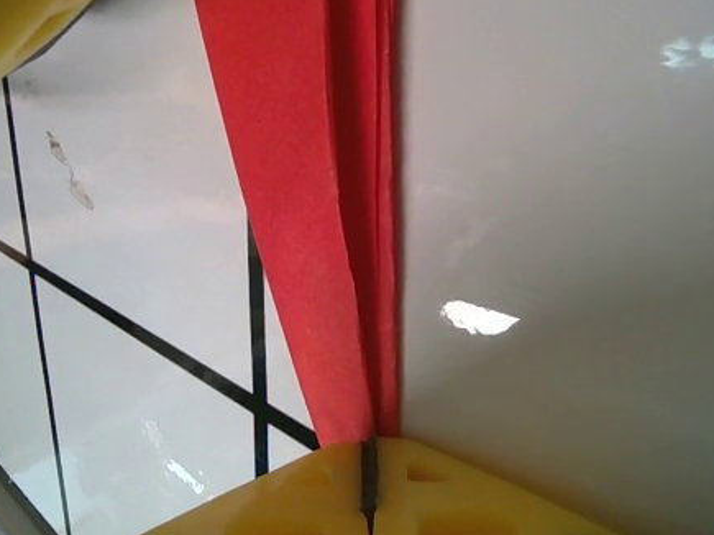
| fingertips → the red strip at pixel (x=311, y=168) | 1.8in |
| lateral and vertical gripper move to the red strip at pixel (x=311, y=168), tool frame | left by 0.3in, then up by 1.6in |
